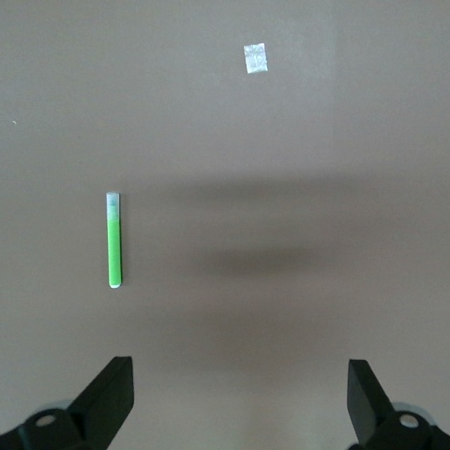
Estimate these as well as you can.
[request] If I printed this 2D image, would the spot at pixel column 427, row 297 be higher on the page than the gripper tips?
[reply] yes
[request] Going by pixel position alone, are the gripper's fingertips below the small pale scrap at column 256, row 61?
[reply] yes
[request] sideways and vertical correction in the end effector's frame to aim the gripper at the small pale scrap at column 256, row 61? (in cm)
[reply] right 0.1 / up 23.1
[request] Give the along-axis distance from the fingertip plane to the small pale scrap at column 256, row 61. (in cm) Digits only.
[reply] 27.1
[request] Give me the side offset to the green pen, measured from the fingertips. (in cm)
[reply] left 18.9
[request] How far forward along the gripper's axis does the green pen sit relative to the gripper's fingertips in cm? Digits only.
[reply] 31.8
